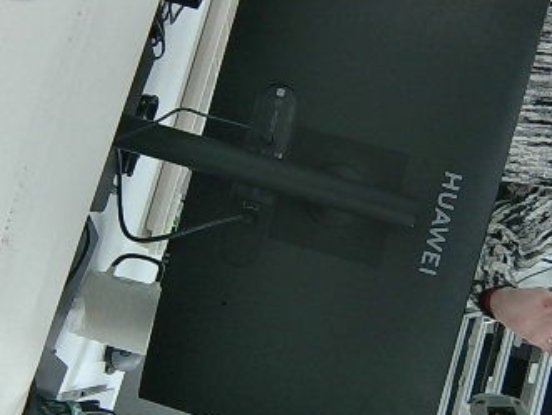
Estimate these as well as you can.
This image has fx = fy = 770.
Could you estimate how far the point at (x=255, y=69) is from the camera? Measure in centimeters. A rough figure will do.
83 cm from the camera.
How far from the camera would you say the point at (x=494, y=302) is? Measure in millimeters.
1355 mm.
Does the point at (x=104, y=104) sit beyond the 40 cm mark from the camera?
yes
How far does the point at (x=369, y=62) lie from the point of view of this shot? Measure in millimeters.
That's 807 mm.
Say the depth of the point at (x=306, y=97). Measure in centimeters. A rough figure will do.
About 82 cm.
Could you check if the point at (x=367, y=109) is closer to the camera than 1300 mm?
yes
